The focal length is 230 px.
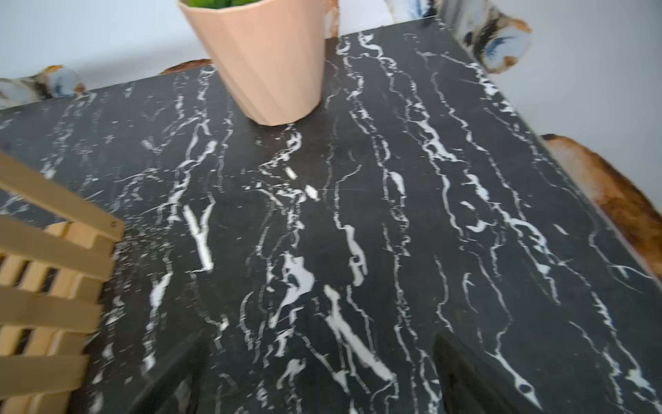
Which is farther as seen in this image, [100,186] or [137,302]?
[100,186]

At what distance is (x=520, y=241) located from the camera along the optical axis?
190 mm

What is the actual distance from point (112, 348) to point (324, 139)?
0.878 ft

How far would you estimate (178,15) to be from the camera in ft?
1.18

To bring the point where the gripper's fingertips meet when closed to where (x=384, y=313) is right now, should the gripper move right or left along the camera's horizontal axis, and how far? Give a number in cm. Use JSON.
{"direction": "right", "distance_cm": 4.8}

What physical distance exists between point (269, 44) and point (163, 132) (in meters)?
0.20

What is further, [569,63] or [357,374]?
[569,63]

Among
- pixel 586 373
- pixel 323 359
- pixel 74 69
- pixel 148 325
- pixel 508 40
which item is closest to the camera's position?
pixel 323 359

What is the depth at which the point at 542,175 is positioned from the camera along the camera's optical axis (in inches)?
8.52

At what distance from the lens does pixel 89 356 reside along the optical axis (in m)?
0.19

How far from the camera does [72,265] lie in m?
0.19

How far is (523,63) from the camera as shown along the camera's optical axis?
0.993ft

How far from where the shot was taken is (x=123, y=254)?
232 mm

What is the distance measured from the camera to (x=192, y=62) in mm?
412

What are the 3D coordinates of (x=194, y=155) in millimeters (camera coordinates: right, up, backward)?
(-155, 62, -284)

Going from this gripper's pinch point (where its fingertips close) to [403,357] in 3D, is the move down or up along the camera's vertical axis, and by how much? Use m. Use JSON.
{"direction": "down", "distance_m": 0.046}

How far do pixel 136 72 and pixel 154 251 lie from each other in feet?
1.20

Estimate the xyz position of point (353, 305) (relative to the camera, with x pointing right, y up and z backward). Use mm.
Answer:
(25, -71, -183)

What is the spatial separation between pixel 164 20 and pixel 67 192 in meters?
0.31

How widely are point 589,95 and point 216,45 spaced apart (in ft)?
1.21

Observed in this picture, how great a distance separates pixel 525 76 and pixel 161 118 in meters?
0.50

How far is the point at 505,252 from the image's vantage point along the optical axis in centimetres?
18.8

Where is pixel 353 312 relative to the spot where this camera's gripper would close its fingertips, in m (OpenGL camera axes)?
(0.025, -0.024, -0.085)

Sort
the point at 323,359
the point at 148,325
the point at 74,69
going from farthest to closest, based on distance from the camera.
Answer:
the point at 74,69 > the point at 148,325 > the point at 323,359

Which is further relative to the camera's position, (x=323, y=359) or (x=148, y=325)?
(x=148, y=325)

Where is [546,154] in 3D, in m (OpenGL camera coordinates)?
(0.221, 0.050, -0.227)

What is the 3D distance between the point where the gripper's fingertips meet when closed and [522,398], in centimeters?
6.3
